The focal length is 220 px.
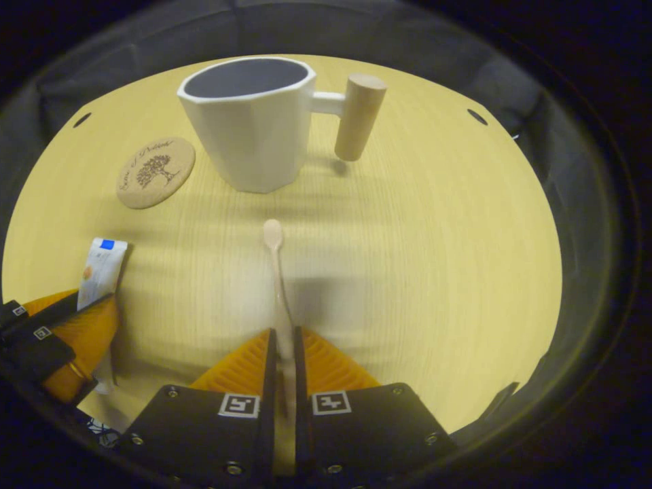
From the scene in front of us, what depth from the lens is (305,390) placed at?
7.8 cm

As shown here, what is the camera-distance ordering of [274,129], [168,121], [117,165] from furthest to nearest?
[168,121] → [117,165] → [274,129]

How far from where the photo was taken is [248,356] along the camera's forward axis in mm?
104

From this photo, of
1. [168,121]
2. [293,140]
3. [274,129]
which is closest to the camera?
[274,129]

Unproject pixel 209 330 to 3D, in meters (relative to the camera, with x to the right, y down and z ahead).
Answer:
(-0.085, 0.075, 0.135)

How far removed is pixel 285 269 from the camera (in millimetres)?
159

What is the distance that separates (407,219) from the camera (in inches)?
7.54

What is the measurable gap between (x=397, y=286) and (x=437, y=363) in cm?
10.2

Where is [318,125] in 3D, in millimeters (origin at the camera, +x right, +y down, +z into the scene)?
(-2, -150, 209)

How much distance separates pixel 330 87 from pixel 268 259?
29.4 cm

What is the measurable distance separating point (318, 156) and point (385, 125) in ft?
0.384

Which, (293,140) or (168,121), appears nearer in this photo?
(293,140)

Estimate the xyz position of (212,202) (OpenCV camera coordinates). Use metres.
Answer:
(-0.094, -0.041, 0.163)

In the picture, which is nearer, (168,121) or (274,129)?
(274,129)

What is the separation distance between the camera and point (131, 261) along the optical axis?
0.440 ft

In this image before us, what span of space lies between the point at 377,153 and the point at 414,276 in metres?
0.143

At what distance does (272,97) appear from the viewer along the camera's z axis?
3.14 inches

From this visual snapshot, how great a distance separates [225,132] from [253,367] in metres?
0.146

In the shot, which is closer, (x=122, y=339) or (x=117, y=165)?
(x=122, y=339)

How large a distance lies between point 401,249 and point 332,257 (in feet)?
0.203

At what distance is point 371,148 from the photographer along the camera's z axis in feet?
0.689

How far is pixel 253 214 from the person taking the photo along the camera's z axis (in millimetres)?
167

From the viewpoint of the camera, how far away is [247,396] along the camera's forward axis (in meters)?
0.062
